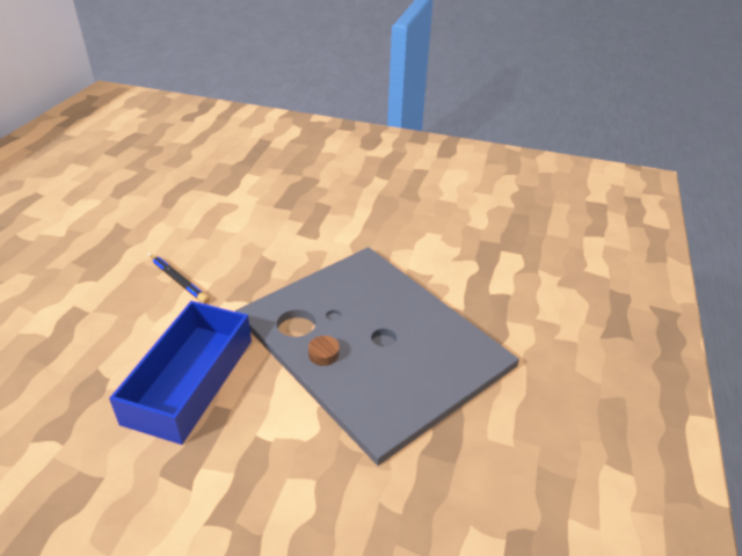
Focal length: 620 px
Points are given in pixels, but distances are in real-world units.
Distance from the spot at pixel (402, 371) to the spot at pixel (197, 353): 15cm
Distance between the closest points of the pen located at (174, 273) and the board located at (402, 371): 3cm
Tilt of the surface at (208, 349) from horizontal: 0°
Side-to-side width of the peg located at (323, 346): 2cm
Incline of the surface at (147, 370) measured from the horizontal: 90°
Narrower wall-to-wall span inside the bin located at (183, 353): 4cm
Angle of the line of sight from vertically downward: 50°
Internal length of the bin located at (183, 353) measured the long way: 9cm
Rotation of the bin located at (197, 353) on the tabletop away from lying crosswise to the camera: 72°
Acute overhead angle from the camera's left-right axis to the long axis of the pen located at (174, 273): 44°
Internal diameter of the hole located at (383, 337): 2cm
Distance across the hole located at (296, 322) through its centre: 3cm
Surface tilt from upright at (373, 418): 90°
